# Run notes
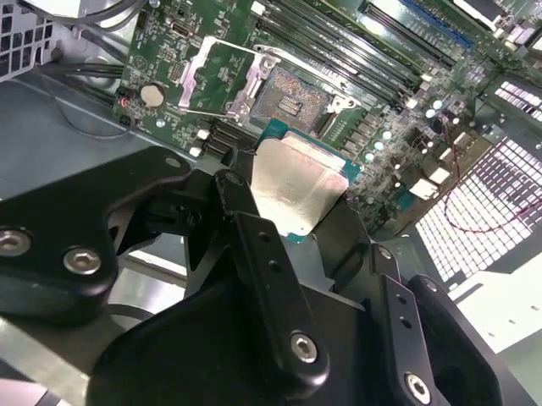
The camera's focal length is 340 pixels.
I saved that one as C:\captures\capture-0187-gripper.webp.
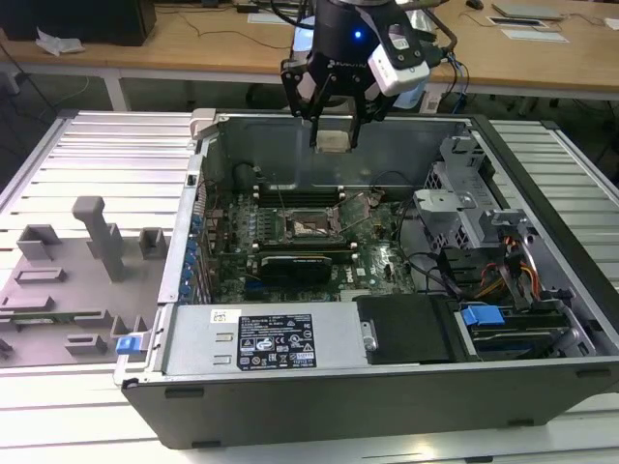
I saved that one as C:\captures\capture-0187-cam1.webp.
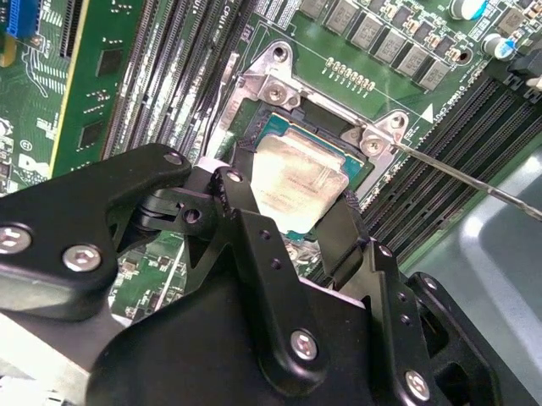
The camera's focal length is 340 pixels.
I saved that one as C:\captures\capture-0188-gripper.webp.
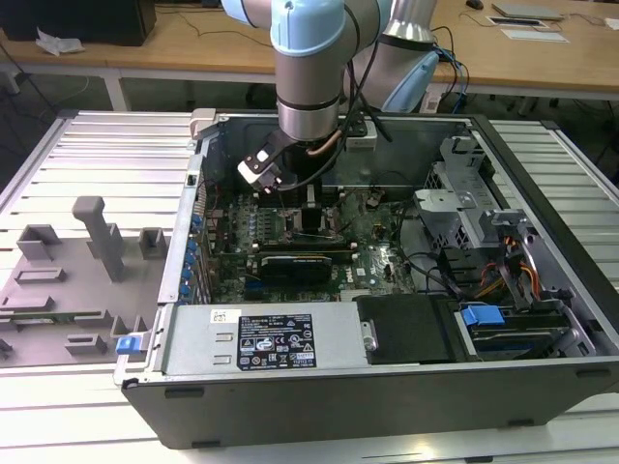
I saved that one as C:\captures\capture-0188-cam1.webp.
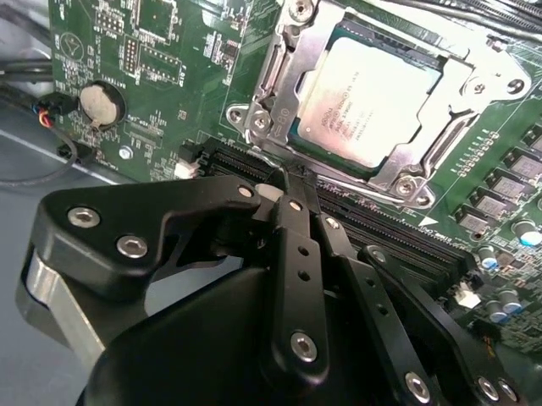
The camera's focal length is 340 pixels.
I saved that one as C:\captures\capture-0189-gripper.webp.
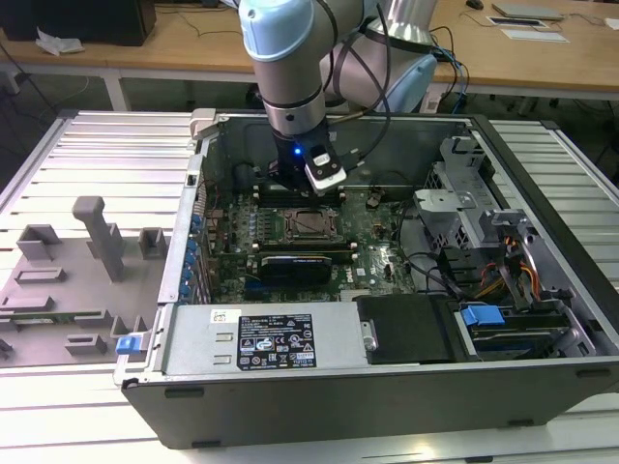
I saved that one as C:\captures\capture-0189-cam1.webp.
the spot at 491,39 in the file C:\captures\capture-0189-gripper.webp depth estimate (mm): 113
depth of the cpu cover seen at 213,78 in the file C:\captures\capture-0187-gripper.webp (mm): 293
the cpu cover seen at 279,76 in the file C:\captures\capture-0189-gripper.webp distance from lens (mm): 134
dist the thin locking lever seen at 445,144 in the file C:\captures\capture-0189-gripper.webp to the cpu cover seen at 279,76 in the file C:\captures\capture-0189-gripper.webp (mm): 71
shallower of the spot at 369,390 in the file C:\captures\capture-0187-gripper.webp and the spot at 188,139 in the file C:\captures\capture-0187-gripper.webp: spot at 369,390 in the file C:\captures\capture-0187-gripper.webp
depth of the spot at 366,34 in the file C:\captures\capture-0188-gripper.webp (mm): 116
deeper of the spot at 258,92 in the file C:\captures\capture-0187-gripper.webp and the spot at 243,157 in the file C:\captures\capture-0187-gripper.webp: spot at 258,92 in the file C:\captures\capture-0187-gripper.webp
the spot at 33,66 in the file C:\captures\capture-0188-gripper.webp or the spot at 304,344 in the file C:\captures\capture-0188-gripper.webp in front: spot at 304,344 in the file C:\captures\capture-0188-gripper.webp
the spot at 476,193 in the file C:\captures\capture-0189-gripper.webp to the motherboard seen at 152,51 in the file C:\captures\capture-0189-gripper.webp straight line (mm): 155
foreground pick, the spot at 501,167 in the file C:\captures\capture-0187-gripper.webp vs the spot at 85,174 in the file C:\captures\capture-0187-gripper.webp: spot at 85,174 in the file C:\captures\capture-0187-gripper.webp
